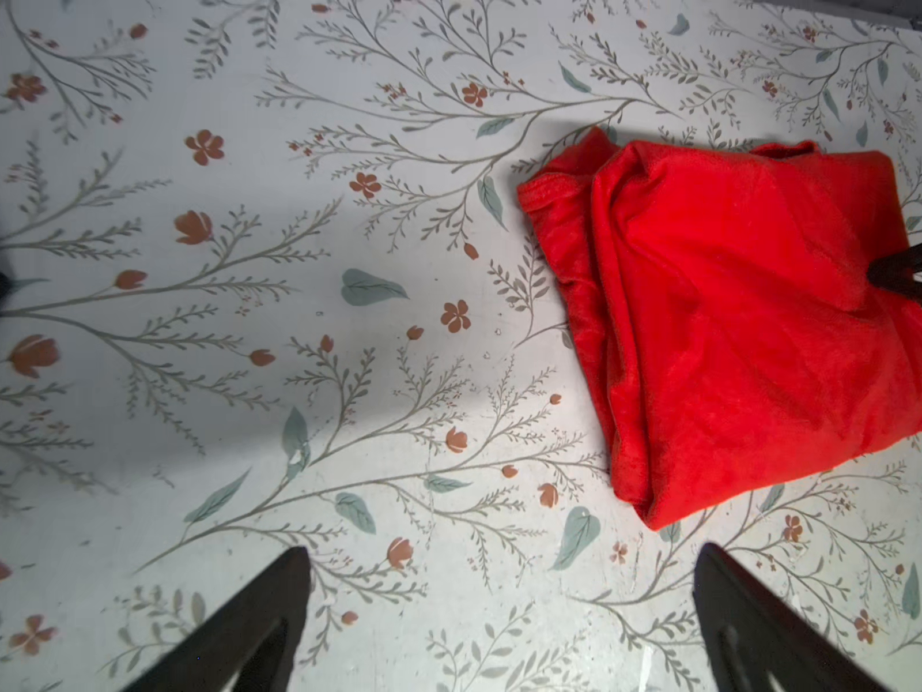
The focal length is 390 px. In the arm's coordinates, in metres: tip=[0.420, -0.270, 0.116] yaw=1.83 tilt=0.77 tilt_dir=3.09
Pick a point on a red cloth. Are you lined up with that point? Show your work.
Red cloth: at (759, 368)
Spot straight below the gripper: (438, 513)
Offset right in the image ~ 0.188 m
Offset up in the image ~ 0.071 m
Image right, in the arm's axes = (cos(yaw), sin(yaw)) = (cos(1.83), sin(1.83)) = (-0.256, 0.967)
Image up, in the arm's axes = (-sin(yaw), cos(yaw)) = (-0.967, -0.256)
Move = offset right * image right + offset up * image up = 0.188 * (-0.256, 0.967) + 0.071 * (-0.967, -0.256) = (-0.117, 0.164) m
Goal = tip + move = (0.420, -0.270) + (-0.117, 0.164) = (0.303, -0.106) m
Distance to move = sqrt((-0.117)**2 + 0.164**2) = 0.201 m
Lined up (within 0.02 m)? 0.201 >= 0.02, so no
